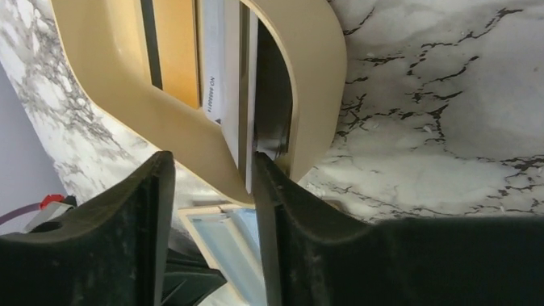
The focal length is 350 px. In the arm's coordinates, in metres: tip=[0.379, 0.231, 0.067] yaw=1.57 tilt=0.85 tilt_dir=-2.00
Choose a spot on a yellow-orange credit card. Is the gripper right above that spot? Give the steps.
Yellow-orange credit card: pixel (172, 39)
Where the gripper would land: (249, 136)
Gap right in the image ≈ -0.076 m
Gap up in the image ≈ 0.024 m
Image right, in the arm's axes = (cos(yaw), sin(yaw)) = (cos(1.57), sin(1.57)) = (0.001, 1.000)
Image up, in the arm's axes = (-sin(yaw), cos(yaw)) = (-1.000, 0.001)
Move = gap right × image right + gap up × image up = -0.076 × (0.001, 1.000) + 0.024 × (-1.000, 0.001) = (-0.024, -0.076) m
New position = tip + move = (0.379, 0.231) + (-0.024, -0.076) = (0.355, 0.155) m
Length of the move = √((-0.024)² + (-0.076)²) = 0.080 m
Lined up (within 0.02 m)? 0.080 ≥ 0.02, so no
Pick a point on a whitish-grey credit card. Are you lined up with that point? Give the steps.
Whitish-grey credit card: pixel (223, 72)
Where the gripper would land: (249, 136)
Gap right in the image ≈ -0.028 m
Gap up in the image ≈ 0.020 m
Image right, in the arm's axes = (cos(yaw), sin(yaw)) = (cos(1.57), sin(1.57)) = (0.001, 1.000)
Image up, in the arm's axes = (-sin(yaw), cos(yaw)) = (-1.000, 0.001)
Move = gap right × image right + gap up × image up = -0.028 × (0.001, 1.000) + 0.020 × (-1.000, 0.001) = (-0.020, -0.028) m
New position = tip + move = (0.379, 0.231) + (-0.020, -0.028) = (0.359, 0.203) m
Length of the move = √((-0.020)² + (-0.028)²) = 0.034 m
Lined up (within 0.02 m)? 0.034 ≥ 0.02, so no
